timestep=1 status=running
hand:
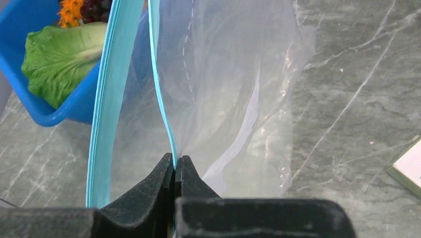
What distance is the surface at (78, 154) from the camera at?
~51 centimeters

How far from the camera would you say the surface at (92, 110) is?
~44 centimeters

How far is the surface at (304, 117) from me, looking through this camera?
~41 centimeters

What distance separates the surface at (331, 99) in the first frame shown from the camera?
~40 centimeters

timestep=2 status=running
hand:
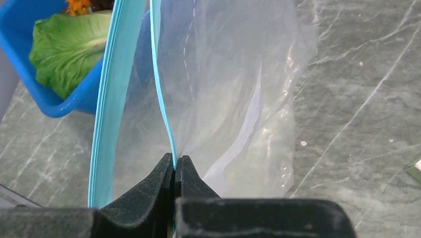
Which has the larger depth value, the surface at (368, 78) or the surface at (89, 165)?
The surface at (89, 165)

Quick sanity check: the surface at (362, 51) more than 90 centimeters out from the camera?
Nope

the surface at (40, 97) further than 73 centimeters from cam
Nope

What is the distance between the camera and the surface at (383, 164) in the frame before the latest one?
~36 centimeters

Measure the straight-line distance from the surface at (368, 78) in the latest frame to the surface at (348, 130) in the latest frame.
~7 centimeters

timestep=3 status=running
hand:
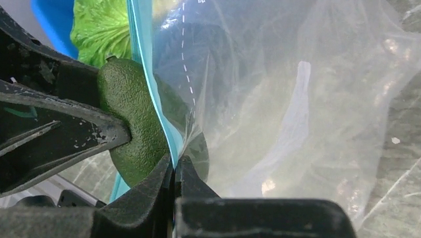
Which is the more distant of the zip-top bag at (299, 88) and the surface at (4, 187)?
The zip-top bag at (299, 88)

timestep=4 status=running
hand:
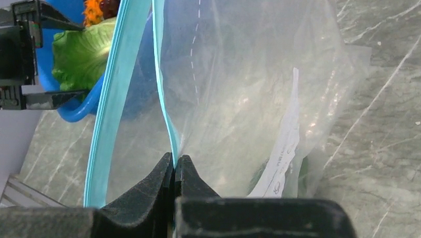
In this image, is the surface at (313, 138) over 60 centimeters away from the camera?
Nope

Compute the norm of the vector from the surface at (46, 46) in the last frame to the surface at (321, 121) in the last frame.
~53 centimeters

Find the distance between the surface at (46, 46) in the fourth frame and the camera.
~56 centimeters

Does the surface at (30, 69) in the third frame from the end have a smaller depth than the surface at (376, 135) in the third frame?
Nope

